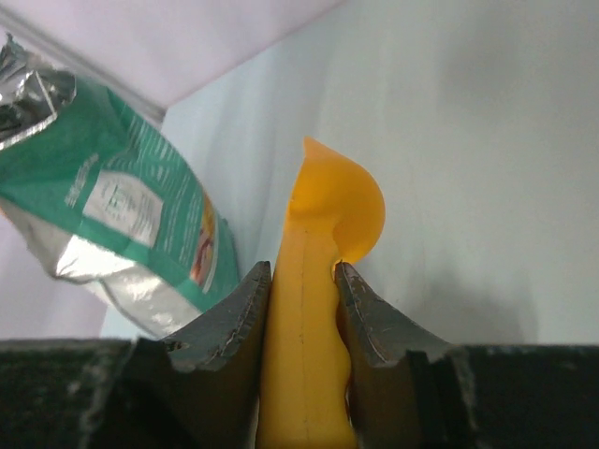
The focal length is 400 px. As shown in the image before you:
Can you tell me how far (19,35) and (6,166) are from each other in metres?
0.720

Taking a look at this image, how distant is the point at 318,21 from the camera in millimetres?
697

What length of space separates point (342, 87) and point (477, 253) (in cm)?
33.3

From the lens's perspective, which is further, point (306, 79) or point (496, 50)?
point (306, 79)

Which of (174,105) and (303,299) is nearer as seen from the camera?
(303,299)

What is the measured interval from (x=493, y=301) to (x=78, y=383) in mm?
368

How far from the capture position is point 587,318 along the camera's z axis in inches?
11.69

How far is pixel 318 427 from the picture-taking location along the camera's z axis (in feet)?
0.270

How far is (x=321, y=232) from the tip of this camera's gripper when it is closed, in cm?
1.6

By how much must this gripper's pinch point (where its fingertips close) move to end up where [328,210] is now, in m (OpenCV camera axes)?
(0.010, -0.023, 0.019)

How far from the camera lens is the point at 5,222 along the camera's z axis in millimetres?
750

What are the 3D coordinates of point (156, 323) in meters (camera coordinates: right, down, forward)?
(-0.139, 0.096, 0.394)

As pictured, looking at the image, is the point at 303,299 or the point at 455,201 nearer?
the point at 303,299

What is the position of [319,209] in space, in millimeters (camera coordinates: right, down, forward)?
(8, -6, 167)

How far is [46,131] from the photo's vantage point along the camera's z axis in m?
0.302

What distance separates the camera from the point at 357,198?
17.9cm

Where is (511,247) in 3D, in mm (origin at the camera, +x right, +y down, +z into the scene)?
(188, 20, 351)

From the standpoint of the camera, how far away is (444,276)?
1.257ft

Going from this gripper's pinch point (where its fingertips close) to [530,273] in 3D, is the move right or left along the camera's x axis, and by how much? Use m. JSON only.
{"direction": "right", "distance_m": 0.193}

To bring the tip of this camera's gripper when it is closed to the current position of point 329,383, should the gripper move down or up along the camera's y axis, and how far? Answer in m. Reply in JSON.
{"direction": "down", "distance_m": 0.020}

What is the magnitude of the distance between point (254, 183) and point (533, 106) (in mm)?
400

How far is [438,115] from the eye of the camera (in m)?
0.457

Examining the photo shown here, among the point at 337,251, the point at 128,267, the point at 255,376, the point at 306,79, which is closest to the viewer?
the point at 255,376

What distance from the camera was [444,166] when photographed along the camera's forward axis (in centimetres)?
42.7

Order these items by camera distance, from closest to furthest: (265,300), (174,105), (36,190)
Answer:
1. (265,300)
2. (36,190)
3. (174,105)

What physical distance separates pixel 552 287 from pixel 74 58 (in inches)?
38.86
